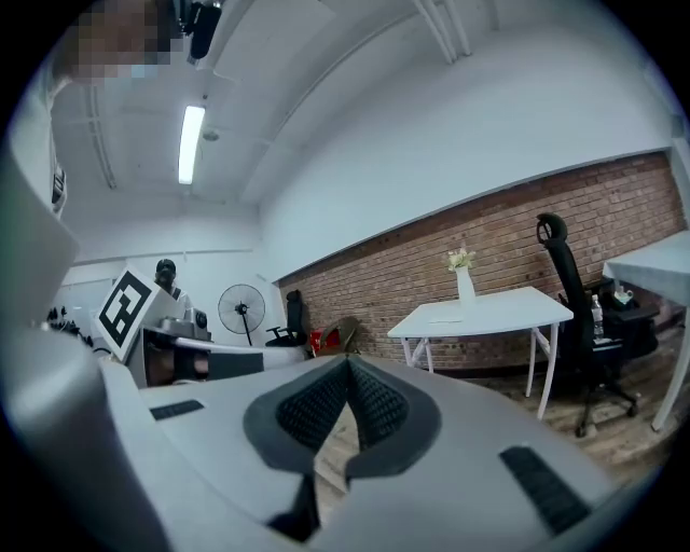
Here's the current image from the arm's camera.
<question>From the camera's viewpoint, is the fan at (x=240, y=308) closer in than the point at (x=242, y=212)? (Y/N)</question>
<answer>Y</answer>
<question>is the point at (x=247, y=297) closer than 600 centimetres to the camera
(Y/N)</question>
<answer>Y</answer>
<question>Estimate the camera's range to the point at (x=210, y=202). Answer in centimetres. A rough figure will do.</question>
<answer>roughly 258 centimetres</answer>
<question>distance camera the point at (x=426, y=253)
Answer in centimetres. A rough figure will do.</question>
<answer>roughly 130 centimetres</answer>
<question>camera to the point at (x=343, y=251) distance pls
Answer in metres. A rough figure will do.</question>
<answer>roughly 1.92 metres</answer>
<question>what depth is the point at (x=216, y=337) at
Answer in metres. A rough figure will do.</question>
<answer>roughly 2.20 metres</answer>
